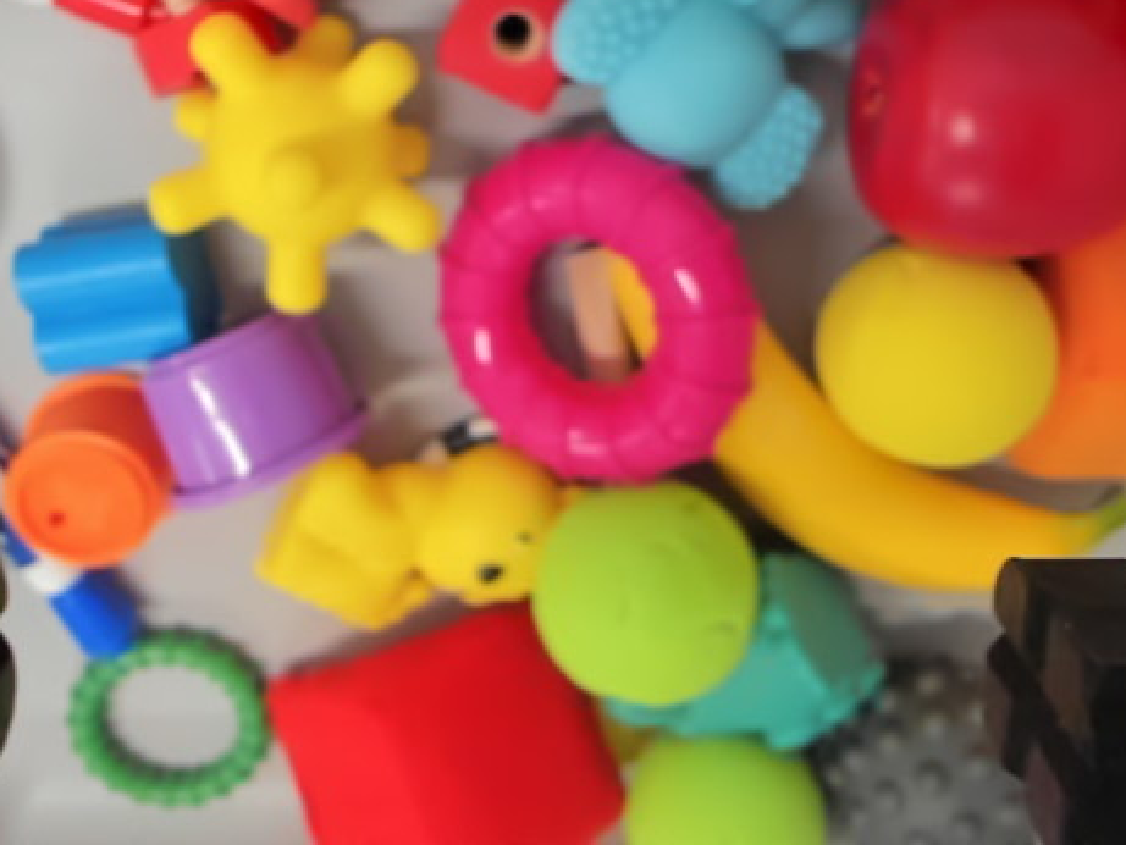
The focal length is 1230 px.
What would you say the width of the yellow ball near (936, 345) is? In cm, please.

approx. 6.1 cm

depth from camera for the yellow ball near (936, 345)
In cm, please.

approx. 31.4 cm

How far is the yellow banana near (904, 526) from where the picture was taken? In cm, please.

approx. 35.2 cm

